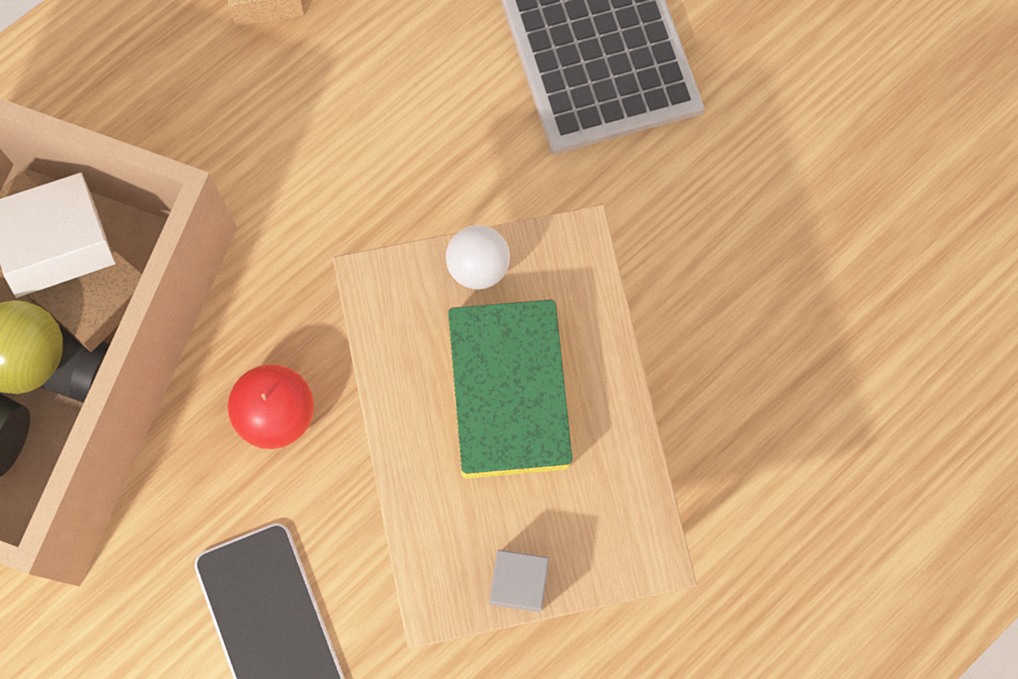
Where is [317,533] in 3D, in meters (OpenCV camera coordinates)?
(-0.144, 0.146, 1.013)

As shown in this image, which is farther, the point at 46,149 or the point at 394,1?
the point at 394,1

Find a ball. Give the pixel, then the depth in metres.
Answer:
(477, 257), 0.878 metres

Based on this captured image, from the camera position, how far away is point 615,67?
1.096 metres

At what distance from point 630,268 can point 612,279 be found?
15.4 centimetres

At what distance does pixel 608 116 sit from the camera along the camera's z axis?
42.71 inches

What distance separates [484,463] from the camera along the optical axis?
0.860 metres

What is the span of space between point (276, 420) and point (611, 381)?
25.1 centimetres

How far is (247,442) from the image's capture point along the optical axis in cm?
99.9

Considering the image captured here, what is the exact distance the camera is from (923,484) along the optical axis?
103.5 cm

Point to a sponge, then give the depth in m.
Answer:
(509, 389), 0.872 m

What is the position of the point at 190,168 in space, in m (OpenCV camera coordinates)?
(-0.226, -0.122, 0.955)

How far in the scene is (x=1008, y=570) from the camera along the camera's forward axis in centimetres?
102.0

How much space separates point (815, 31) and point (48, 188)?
24.74 inches

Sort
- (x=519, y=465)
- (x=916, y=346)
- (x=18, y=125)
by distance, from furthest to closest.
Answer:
(x=916, y=346), (x=18, y=125), (x=519, y=465)

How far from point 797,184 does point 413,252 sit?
352 mm

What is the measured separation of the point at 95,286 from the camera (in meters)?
0.985

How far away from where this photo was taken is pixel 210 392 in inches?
40.83

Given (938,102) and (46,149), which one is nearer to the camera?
(46,149)
